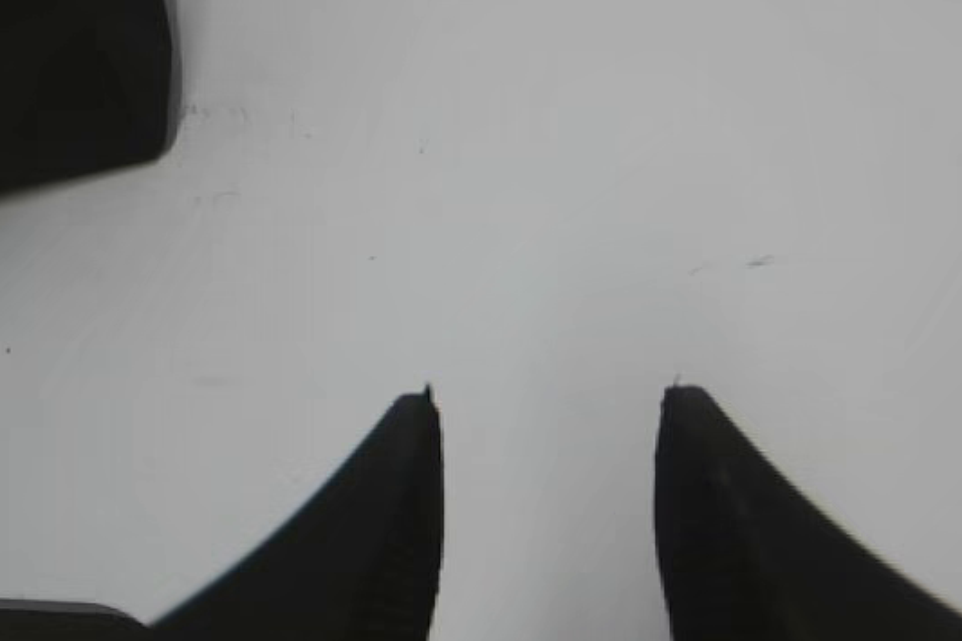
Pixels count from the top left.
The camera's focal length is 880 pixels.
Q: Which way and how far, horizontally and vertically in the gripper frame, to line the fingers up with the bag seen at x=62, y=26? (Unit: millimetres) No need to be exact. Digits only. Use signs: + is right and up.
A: [-177, 22]
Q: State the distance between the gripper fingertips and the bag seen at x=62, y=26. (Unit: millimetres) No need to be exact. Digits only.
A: 303
